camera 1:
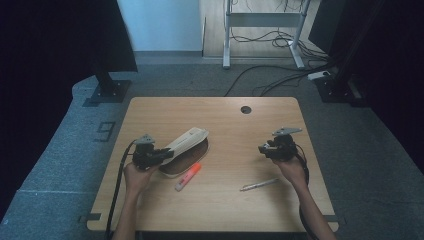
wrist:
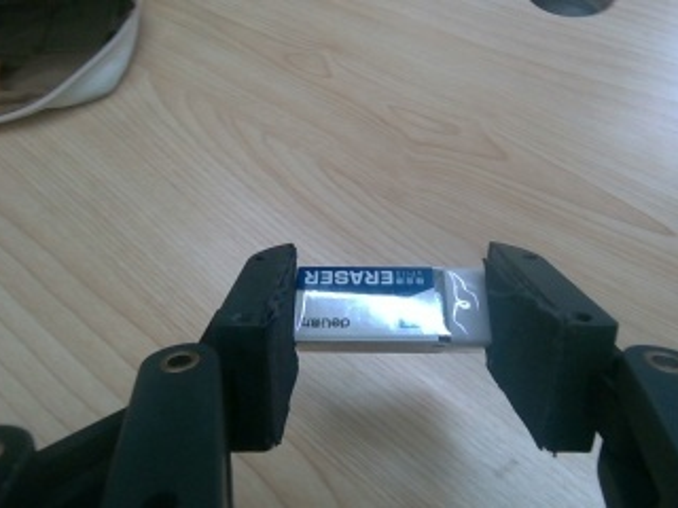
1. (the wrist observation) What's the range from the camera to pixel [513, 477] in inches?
approx. 5.6 inches
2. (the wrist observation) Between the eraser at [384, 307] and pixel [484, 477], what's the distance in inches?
approx. 3.5 inches
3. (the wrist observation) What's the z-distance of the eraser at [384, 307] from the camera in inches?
approx. 3.5 inches
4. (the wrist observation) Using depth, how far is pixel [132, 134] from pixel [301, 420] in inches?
approx. 6.4 inches
